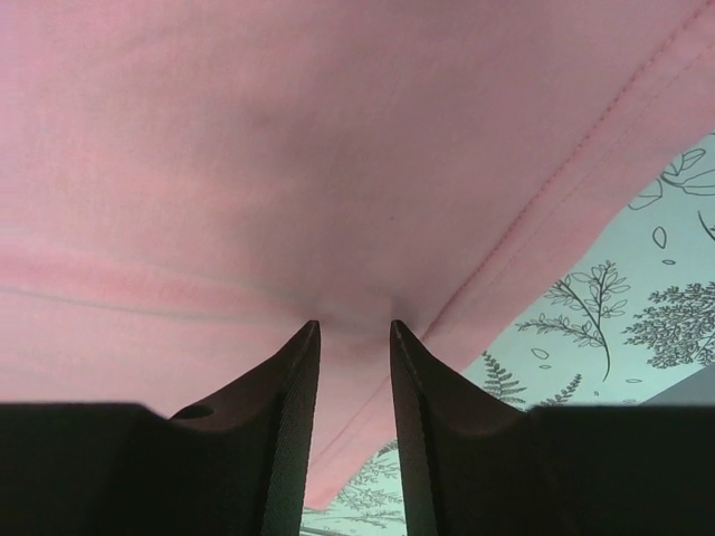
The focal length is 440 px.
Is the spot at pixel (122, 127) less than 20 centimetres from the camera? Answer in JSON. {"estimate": true}
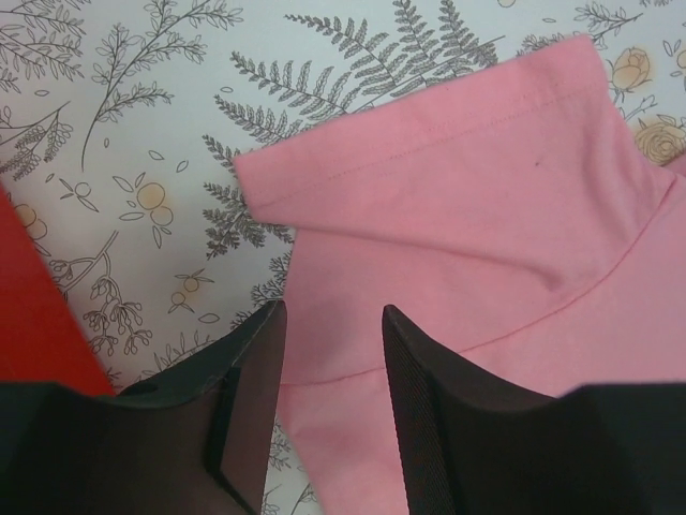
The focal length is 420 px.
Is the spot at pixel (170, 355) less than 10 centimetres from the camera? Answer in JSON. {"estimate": false}
